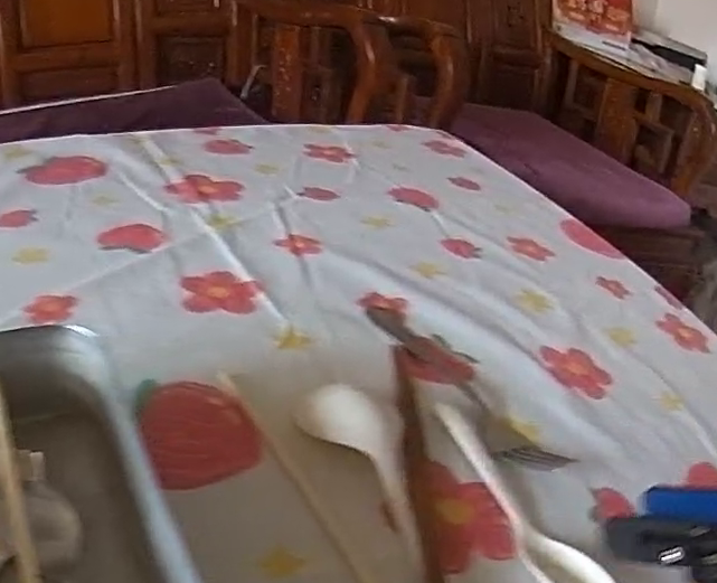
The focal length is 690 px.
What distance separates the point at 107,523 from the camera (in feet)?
0.868

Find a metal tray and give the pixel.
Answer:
(171, 557)

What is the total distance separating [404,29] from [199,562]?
3.025 ft

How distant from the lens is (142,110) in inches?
45.44

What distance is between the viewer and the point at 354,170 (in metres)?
0.698

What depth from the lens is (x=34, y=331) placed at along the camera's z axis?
290mm

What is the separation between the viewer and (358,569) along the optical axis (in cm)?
27.3

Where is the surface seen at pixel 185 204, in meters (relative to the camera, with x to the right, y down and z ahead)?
(-0.139, -0.075, 0.560)

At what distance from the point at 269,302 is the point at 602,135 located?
1.327 metres

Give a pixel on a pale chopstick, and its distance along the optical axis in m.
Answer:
[18, 514], 0.229 m

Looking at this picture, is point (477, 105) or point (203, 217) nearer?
point (203, 217)

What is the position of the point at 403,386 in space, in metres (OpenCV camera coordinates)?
(0.025, 0.053, 0.389)

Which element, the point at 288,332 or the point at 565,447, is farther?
the point at 288,332

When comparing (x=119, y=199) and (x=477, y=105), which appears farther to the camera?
(x=477, y=105)

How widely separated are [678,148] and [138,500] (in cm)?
145.9

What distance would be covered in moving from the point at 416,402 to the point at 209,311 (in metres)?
0.140

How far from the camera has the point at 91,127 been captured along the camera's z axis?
1.064 meters

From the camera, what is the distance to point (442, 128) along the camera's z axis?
1.004 metres

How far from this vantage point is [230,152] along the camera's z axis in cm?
69.1
